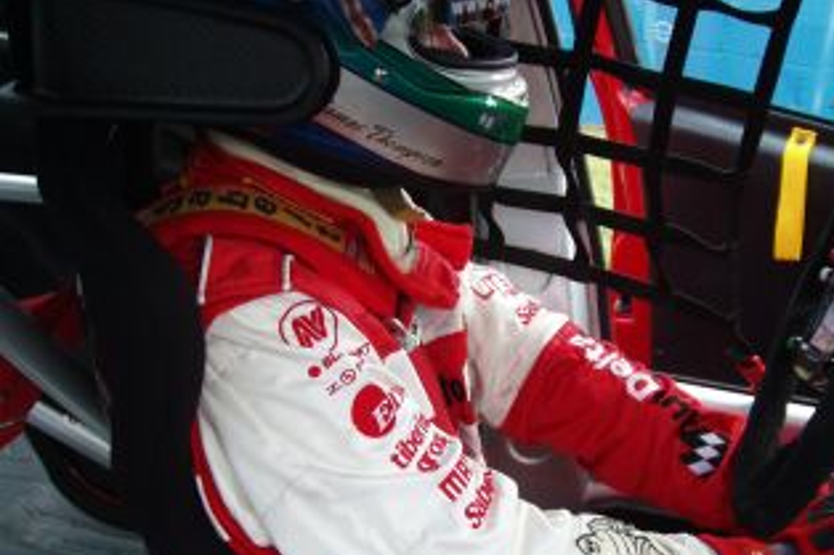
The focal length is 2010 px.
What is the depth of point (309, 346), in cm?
143.6
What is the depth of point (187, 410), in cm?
140.7
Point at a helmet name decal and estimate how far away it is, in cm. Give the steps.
Position in the image: (378, 136)
Endpoints: (322, 112), (439, 165)
Apparent span = sqrt((439 - 322)^2 + (165 - 112)^2) = 128 px
Actual span ≈ 9.7 cm
Depth = focal length * actual span / apparent span = 2010 * 9.7 / 128 = 152.3 cm
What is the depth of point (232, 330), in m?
1.440
